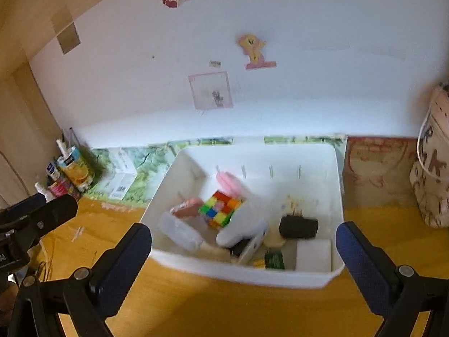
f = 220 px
sensor-to-colourful puzzle cube near (221, 207) distance ... 36.7 cm.
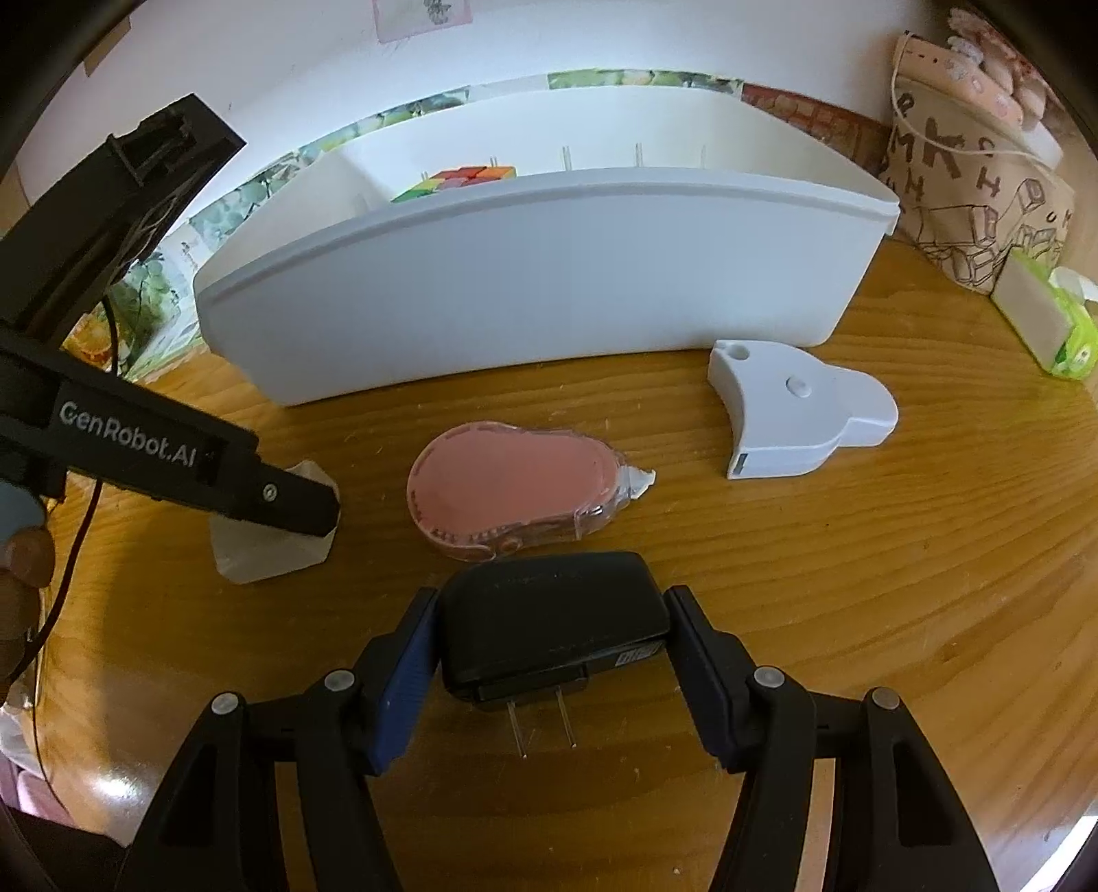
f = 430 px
sensor-to-bin near (536, 289) distance ... 14.0 cm.
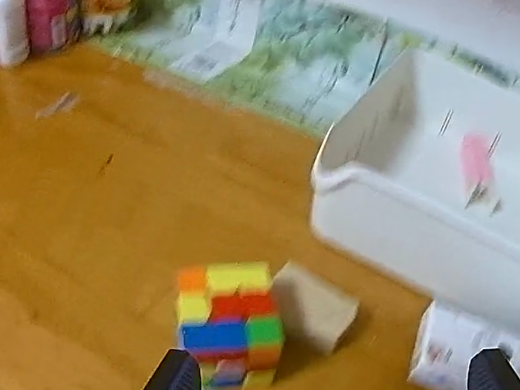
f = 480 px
sensor-to-white bin near (491, 252) distance ... 30.1 cm.
